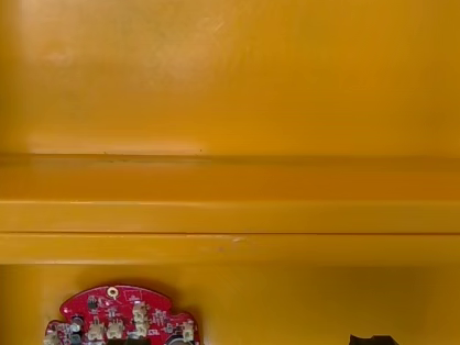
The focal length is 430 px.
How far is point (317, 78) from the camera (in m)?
0.24
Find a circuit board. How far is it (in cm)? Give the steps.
Pixel: (88, 320)
Endpoints: (45, 333), (197, 329)
Size in pixels = √((197 - 45)² + (333 - 329)²) = 152 px
Physical size ≈ 9.0 cm
Depth = focal length × physical size / size in pixels = 430 × 9.0 / 152 = 25.5 cm
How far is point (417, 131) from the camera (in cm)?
25.1
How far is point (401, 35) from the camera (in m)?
0.24
